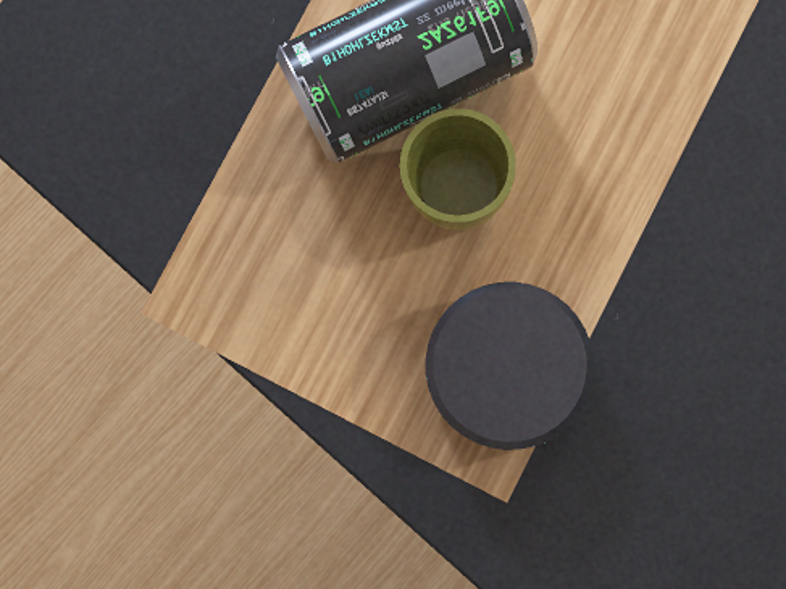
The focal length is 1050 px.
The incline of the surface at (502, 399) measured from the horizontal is 0°.
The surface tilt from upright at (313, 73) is 87°.
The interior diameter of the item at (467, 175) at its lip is 2 in.
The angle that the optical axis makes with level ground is 81°.
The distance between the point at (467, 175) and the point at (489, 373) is 4 in.
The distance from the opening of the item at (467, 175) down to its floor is 2 in.
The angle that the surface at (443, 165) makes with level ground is 1°.
